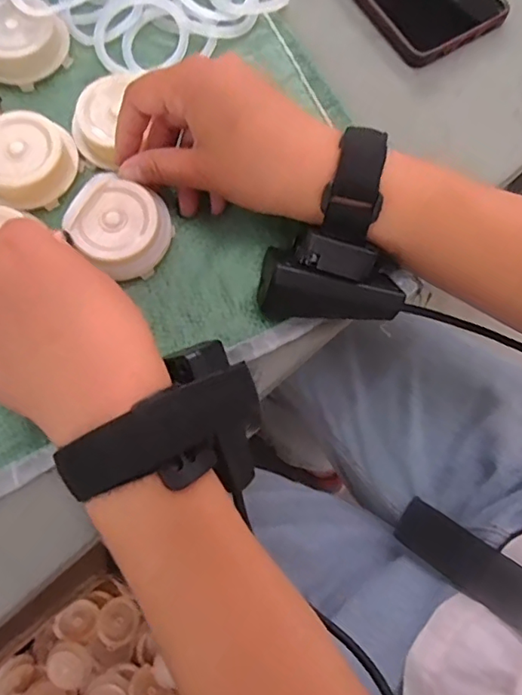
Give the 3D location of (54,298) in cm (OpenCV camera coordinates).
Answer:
(-7.9, -1.9, 20.3)

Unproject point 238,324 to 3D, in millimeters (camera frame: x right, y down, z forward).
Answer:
(-12, -12, 284)

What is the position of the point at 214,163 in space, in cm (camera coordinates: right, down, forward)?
(-2.3, -9.0, 26.0)

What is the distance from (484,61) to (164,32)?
208mm

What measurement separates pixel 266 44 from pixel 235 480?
0.268m

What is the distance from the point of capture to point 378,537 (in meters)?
0.410

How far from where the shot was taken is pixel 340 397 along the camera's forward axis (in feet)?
1.518

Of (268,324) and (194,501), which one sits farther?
(268,324)

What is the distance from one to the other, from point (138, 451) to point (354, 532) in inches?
10.48

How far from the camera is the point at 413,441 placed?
1.377 feet

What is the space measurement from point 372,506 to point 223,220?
0.288m

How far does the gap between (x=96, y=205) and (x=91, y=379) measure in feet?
0.420

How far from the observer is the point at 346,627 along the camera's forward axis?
348 millimetres

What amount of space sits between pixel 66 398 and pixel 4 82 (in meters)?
0.232

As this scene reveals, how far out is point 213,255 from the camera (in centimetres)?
30.1

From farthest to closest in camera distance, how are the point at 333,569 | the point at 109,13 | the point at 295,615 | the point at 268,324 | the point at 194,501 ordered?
the point at 333,569, the point at 109,13, the point at 268,324, the point at 295,615, the point at 194,501

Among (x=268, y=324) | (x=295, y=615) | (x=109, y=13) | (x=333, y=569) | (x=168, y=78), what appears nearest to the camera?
(x=295, y=615)

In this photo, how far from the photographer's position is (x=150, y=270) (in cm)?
29.7

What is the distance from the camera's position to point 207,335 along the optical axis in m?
0.281

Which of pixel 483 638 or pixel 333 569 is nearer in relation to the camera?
pixel 483 638

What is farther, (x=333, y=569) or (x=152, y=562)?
(x=333, y=569)

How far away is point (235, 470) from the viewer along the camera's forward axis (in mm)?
253

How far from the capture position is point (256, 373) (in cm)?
29.0
